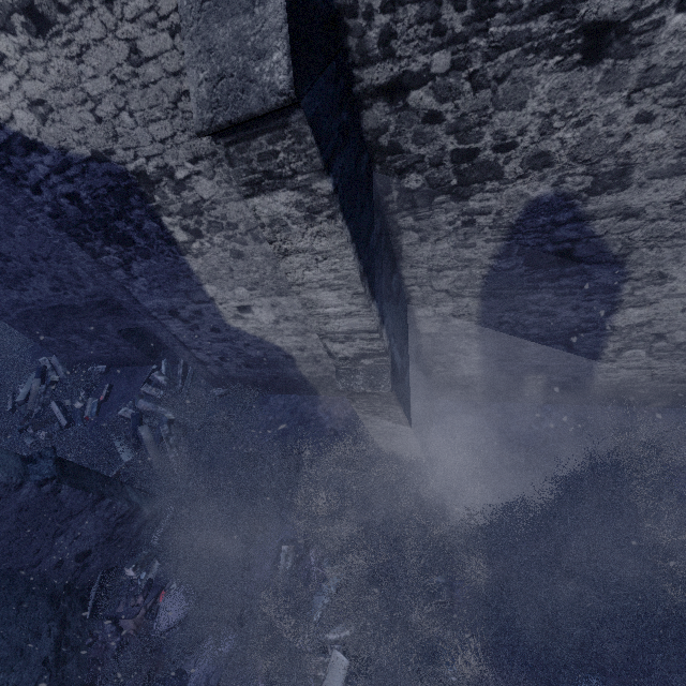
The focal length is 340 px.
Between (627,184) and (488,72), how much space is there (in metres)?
1.38

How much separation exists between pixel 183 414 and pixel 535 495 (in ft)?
20.7

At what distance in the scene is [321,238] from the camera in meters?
2.45

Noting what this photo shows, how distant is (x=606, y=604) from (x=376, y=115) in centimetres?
484

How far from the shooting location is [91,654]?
4.71 m

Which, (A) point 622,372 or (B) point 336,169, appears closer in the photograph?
(B) point 336,169

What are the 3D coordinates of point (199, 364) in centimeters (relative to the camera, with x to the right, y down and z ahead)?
(-283, 43, 678)

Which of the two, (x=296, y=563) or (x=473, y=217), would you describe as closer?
(x=473, y=217)

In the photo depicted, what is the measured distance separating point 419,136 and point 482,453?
149 inches

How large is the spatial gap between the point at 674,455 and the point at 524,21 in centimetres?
440

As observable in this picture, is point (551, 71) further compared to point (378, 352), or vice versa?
point (378, 352)

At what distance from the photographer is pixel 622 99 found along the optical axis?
224 centimetres

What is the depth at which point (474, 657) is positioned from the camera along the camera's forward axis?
335 cm

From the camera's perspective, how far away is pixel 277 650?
12.7ft

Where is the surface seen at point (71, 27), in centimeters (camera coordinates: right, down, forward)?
(-211, -245, 267)

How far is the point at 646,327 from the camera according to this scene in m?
3.58

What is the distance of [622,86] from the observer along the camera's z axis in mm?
2188

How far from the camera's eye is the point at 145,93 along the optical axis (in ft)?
9.61

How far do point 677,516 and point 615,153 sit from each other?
12.0ft

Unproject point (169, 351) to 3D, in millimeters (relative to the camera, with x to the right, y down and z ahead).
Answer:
(-4570, 212, 9055)

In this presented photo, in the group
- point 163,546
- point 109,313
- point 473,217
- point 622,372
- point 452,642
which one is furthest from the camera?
point 109,313

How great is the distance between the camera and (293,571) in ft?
15.1

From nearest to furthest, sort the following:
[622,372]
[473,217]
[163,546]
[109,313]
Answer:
[473,217]
[622,372]
[163,546]
[109,313]
